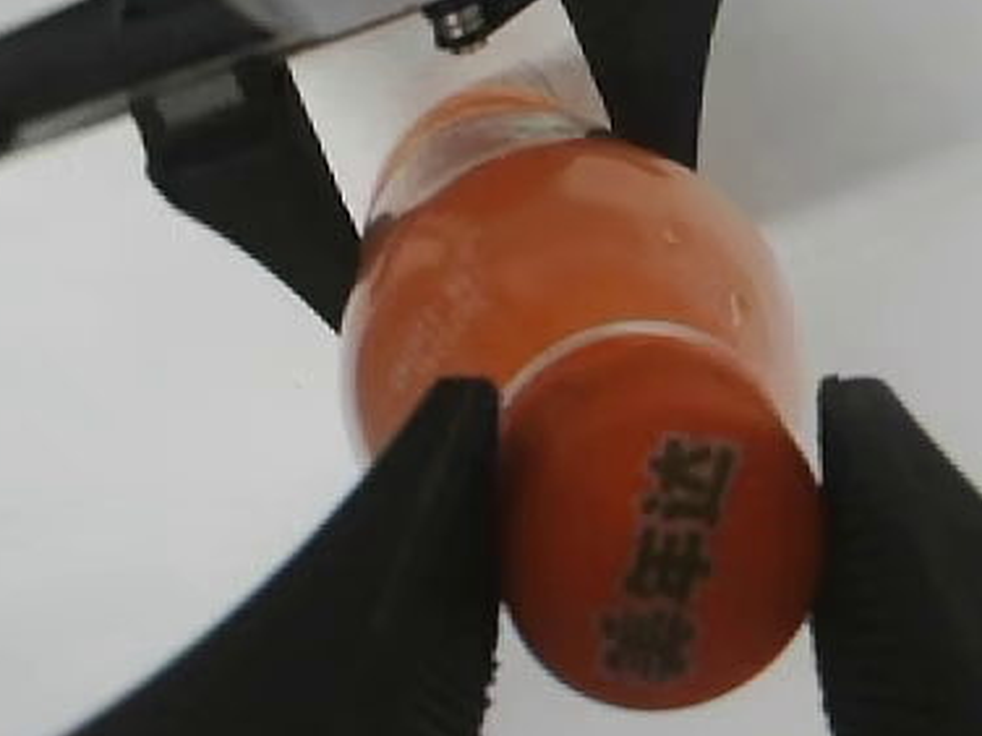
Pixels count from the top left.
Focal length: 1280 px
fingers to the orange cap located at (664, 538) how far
About 1.3 cm straight-line.
